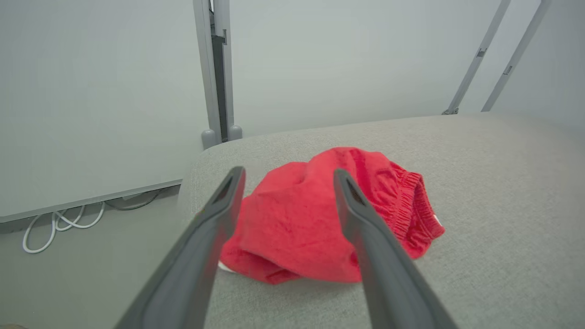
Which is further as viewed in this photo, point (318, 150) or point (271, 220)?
point (318, 150)

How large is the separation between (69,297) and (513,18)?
164.5 centimetres

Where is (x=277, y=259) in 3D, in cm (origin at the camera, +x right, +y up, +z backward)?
(-0.9, -6.6, -15.1)

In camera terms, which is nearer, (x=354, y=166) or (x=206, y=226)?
(x=206, y=226)

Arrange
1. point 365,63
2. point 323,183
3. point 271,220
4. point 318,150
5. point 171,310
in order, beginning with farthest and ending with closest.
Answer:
point 365,63 > point 318,150 > point 323,183 > point 271,220 > point 171,310

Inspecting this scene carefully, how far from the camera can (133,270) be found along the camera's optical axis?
1.789ft

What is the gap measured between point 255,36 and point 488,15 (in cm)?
96.3

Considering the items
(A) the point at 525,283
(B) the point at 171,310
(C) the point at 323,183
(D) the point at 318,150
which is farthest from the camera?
(D) the point at 318,150

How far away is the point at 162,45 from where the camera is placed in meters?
0.488

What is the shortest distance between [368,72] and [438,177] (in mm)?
541

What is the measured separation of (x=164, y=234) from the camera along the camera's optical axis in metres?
0.638

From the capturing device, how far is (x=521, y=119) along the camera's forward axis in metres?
0.630

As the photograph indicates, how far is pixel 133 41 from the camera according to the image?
1.509 feet

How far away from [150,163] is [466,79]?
134.0cm

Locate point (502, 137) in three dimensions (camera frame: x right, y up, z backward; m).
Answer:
(0.495, 0.058, -0.502)

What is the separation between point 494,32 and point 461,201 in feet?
3.312

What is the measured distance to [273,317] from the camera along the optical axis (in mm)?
185

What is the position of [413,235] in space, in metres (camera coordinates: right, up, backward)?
(0.130, -0.077, -0.233)

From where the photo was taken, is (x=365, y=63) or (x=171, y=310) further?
(x=365, y=63)

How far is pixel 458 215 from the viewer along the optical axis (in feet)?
0.930

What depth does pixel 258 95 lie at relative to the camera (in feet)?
2.154

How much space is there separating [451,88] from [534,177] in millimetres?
821

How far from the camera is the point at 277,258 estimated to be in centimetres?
15.1
